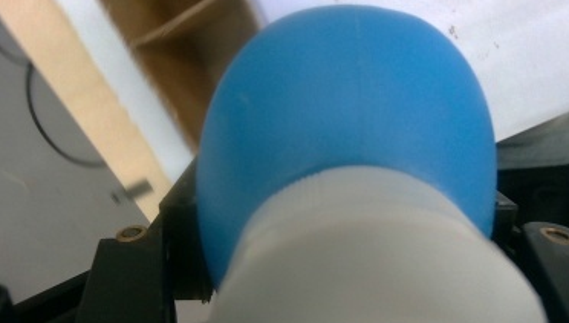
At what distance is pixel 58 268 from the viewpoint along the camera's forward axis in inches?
55.54

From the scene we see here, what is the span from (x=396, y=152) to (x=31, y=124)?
1.450 meters

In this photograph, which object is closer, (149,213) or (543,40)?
(543,40)

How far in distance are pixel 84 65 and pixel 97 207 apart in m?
1.030

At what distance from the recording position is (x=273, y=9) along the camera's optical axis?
38.8 cm

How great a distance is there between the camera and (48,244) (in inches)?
53.90

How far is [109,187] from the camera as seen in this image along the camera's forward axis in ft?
4.144

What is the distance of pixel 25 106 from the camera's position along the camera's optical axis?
1158 mm

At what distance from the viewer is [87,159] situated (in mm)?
1224

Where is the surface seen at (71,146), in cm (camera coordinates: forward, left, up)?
(120.7, 77.5, 5.6)

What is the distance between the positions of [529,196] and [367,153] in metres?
0.560

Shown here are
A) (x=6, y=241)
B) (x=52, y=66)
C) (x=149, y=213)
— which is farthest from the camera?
(x=6, y=241)

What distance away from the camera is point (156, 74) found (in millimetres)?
269

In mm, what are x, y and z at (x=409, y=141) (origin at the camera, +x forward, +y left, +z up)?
(76, -29, 5)

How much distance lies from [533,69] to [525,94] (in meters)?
0.030

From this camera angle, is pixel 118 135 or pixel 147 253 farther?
pixel 118 135

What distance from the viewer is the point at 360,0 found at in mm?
381
